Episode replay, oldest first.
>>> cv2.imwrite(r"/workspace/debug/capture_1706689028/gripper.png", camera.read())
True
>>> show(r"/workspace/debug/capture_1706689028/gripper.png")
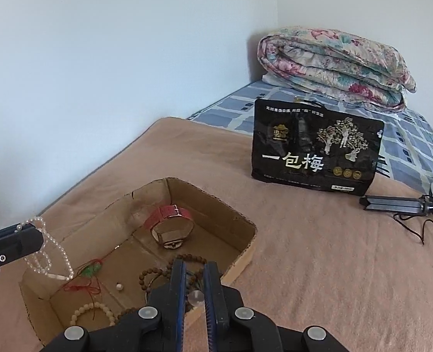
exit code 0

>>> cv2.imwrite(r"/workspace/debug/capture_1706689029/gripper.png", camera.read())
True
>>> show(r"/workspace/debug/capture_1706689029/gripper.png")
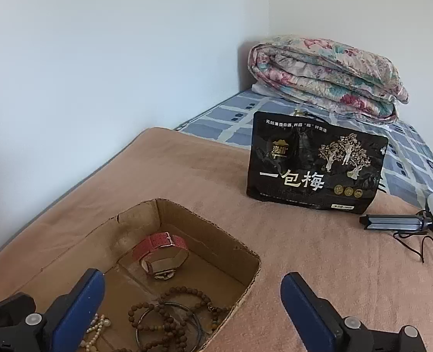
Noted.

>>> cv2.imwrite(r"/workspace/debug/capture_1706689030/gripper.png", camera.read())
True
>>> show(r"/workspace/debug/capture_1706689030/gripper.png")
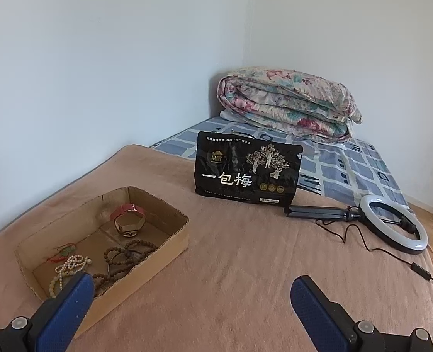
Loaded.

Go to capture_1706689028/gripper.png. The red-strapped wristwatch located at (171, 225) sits 0.293 m from the camera.
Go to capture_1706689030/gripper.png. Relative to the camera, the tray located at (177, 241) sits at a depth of 0.353 m.
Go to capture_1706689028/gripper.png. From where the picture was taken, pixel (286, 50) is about 0.921 m away.
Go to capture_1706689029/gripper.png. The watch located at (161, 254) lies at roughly 0.247 m from the camera.
